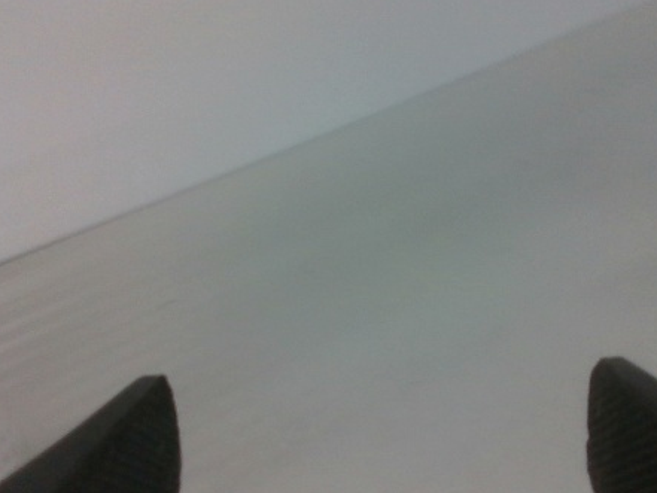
Between the point at (446, 312) and the point at (160, 465), the one closer to the camera is the point at (160, 465).
Of the point at (237, 253) and the point at (248, 383), the one farther from the camera is the point at (237, 253).
A straight line from the point at (237, 253) to the point at (33, 188) would be 18.0 centimetres long.
